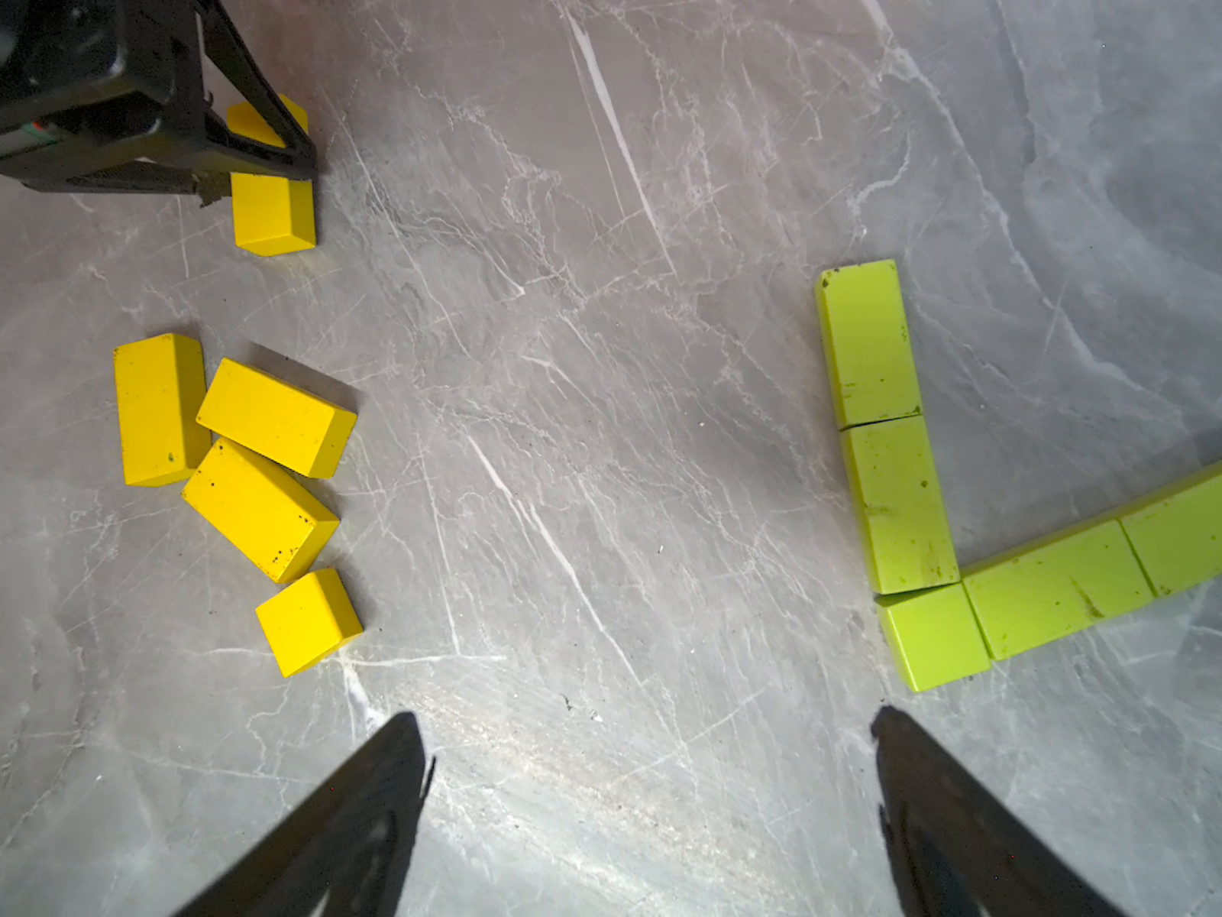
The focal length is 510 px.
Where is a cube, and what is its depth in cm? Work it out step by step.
Position in the image: (306, 620)
Edges: (291, 584), (325, 656)
Size in pixels = sqrt((325 - 291)**2 + (656 - 584)**2) = 80 px
Real size ~ 3.2 cm
Depth = focal length * real size / size in pixels = 510 * 3.2 / 80 = 20.4 cm
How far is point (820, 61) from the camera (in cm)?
23.9
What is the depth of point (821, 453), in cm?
21.8
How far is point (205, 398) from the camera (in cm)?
23.0
